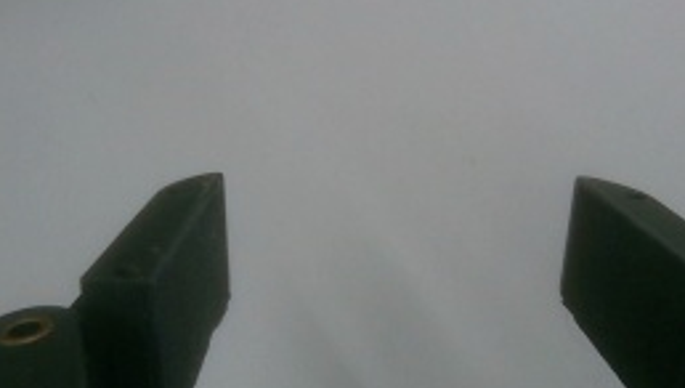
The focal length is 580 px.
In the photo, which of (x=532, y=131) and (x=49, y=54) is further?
(x=49, y=54)

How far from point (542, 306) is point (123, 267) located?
155 millimetres

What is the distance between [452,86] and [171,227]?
0.617 feet

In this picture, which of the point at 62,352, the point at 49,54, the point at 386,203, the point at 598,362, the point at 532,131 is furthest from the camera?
the point at 49,54

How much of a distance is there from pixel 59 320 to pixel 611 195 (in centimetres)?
8.0

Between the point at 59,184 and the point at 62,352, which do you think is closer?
the point at 62,352

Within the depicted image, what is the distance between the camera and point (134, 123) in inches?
9.21

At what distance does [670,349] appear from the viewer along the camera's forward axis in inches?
2.94

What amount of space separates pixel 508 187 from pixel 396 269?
5.6 centimetres

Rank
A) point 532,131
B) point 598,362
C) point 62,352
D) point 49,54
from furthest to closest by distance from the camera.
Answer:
point 49,54, point 532,131, point 598,362, point 62,352

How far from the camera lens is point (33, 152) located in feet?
0.74

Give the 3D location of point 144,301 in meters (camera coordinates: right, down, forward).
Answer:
(-0.023, 0.012, 0.068)

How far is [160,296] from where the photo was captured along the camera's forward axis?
71 mm

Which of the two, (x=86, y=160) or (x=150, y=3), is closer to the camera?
(x=86, y=160)

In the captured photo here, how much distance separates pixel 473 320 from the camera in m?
0.19

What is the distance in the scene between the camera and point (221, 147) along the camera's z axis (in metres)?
0.23

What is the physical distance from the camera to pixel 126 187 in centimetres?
21.7

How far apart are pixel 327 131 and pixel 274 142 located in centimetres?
2.2

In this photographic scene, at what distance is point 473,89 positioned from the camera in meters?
0.25

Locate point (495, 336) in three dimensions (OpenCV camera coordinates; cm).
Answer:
(4.9, 4.5, 18.5)

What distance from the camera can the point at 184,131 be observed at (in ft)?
0.76

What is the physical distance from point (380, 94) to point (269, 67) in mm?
51

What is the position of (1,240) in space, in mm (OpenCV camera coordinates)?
(-120, 16, 204)
